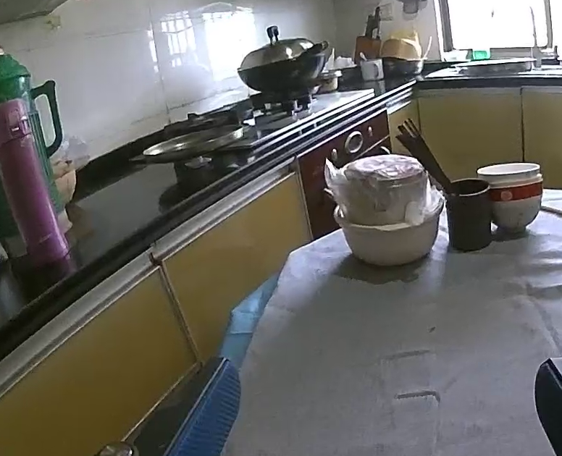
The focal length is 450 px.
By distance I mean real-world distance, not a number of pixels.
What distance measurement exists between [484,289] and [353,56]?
1.986m

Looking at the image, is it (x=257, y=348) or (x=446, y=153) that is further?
(x=446, y=153)

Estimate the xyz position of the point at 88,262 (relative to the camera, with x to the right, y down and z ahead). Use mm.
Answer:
(-257, 42, 549)

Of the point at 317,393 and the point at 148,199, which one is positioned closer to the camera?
the point at 317,393

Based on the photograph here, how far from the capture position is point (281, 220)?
3.067 feet

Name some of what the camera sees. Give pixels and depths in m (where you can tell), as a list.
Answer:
- green flask (1, 79)
- dark chopstick cup (469, 210): 0.668 m
- purple bottle (27, 182): 0.528 m
- grey cloth (531, 371)
- plastic-wrapped container (386, 214): 0.658 m
- black counter (118, 210): 0.744 m

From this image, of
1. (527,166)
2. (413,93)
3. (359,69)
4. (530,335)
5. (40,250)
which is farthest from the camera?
(359,69)

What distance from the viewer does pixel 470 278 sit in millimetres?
610

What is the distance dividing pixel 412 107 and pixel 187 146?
3.751ft

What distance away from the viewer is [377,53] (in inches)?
79.01

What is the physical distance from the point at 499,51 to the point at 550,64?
0.440 m

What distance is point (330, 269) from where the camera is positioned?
72.7cm

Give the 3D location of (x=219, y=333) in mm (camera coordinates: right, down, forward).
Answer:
(-114, 185, 779)

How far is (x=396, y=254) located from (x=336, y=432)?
33.3 cm

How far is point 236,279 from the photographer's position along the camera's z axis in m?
0.817

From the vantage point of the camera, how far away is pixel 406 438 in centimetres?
38.4

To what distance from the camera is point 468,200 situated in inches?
26.10

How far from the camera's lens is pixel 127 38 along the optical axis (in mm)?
1201
